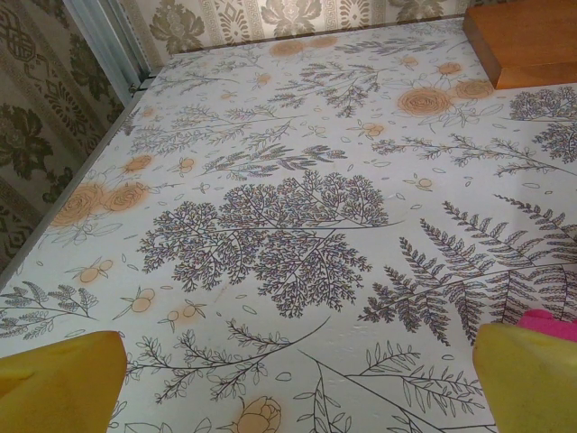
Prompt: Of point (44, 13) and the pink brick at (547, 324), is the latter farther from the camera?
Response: no

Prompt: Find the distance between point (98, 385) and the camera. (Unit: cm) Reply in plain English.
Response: The camera is separated from point (98, 385) by 8.3 centimeters.

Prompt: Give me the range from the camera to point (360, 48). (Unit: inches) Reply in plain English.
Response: Point (360, 48) appears at a camera distance of 14.1 inches.

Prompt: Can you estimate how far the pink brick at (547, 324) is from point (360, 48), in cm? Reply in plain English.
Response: Measured in 3D, the distance from point (360, 48) to the pink brick at (547, 324) is 31.7 centimeters.

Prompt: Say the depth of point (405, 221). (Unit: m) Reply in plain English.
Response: Seen from the camera, point (405, 221) lies at a depth of 0.203 meters.

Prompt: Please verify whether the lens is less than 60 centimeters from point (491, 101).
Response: yes

